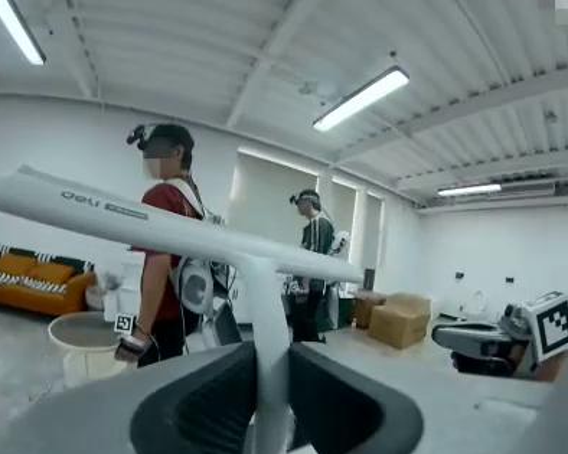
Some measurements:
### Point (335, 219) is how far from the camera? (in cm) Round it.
~406cm

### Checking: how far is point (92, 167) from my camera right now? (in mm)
~2168mm

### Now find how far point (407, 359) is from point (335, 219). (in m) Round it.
~2.59m

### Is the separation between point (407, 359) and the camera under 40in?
Nope

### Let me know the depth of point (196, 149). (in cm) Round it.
~282cm

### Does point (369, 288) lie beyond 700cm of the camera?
Nope

